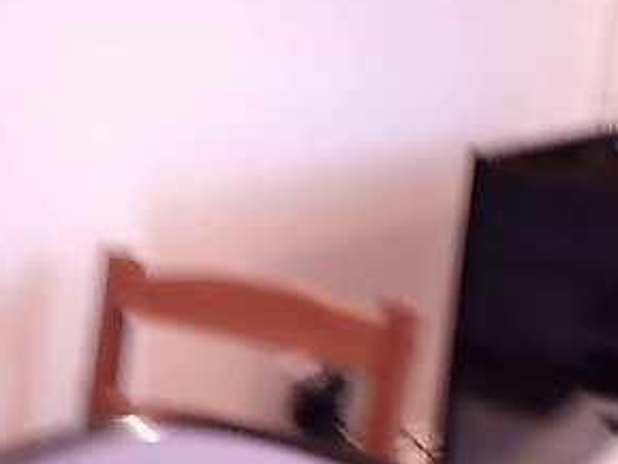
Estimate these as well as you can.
The actual distance between the surface at 375,373 and the surface at 488,343 is close to 33.4 centimetres.
Of the surface at 270,394 and the surface at 375,373, the more remote from the camera is the surface at 270,394.
The surface at 20,272 sits 84.6 centimetres from the camera.
The vector from the surface at 270,394 to the surface at 465,383 has a length of 29.1 centimetres.
The depth of the surface at 488,343 exceeds that of the surface at 287,332 by 27.1 centimetres.
The distance from the camera to the surface at 465,383 is 99.4 centimetres.
The picture puts the surface at 480,308 at a depth of 98.8 centimetres.
